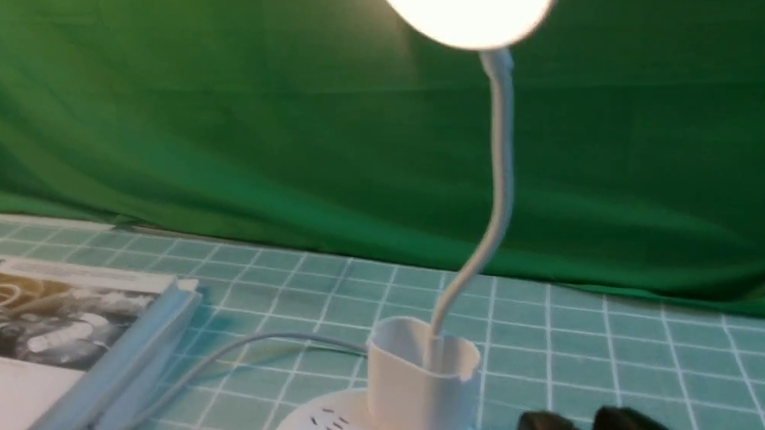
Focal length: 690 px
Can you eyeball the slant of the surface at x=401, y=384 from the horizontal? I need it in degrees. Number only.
89
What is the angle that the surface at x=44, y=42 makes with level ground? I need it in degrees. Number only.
89
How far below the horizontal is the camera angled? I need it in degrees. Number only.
24
